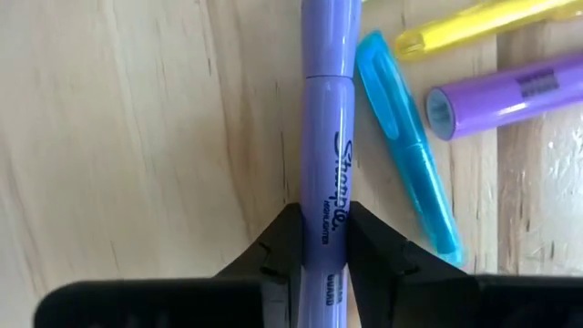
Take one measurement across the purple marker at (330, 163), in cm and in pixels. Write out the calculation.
True size ≈ 1.4 cm
Opposite edges: (301, 163), (352, 164)
Apparent size = √((352 - 301)² + (164 - 163)²) = 51 px
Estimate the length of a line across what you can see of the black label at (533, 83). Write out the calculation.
True size ≈ 1.1 cm
Opposite edges: (521, 88), (556, 77)
Apparent size = √((556 - 521)² + (88 - 77)²) = 37 px
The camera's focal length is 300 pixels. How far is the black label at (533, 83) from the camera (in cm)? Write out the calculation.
Distance = focal length · true size / apparent size = 300 · 1.1 / 37 = 8.9 cm
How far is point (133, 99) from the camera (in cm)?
8.7
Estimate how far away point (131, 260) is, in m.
0.10
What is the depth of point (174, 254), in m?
0.10
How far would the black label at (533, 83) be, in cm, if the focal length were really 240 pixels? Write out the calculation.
Distance = focal length · true size / apparent size = 240 · 1.1 / 37 = 7.1 cm
